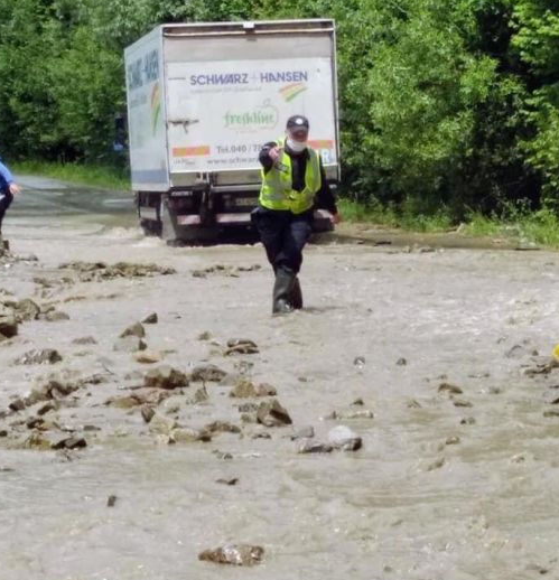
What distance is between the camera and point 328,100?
2479 centimetres

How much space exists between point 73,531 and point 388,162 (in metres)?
20.6

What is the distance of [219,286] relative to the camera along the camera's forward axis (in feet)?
60.8

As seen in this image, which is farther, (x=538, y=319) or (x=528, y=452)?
(x=538, y=319)

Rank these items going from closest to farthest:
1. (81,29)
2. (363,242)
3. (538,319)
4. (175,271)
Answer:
(538,319)
(175,271)
(363,242)
(81,29)

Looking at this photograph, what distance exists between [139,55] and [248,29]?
3111mm

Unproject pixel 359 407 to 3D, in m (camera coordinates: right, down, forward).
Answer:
(0.48, 0.71, 10.39)

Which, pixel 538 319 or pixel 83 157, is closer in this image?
pixel 538 319

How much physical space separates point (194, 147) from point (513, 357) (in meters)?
13.1

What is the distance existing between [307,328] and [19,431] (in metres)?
4.85

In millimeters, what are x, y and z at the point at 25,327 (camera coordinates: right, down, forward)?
(-2250, 332, 15160)

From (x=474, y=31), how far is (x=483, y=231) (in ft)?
10.4

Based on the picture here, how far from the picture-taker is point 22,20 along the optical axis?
6531cm

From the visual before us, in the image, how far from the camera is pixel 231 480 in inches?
322

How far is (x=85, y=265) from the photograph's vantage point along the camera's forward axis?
873 inches

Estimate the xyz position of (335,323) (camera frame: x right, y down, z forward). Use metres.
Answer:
(0.48, 0.28, 14.59)

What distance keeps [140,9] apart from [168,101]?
19462 mm

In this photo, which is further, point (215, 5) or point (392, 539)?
point (215, 5)

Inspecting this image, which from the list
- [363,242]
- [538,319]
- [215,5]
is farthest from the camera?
[215,5]

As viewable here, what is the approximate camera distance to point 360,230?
28764mm

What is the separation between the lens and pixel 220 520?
7.43 meters

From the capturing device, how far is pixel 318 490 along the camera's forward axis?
801 centimetres

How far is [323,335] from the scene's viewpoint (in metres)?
13.8
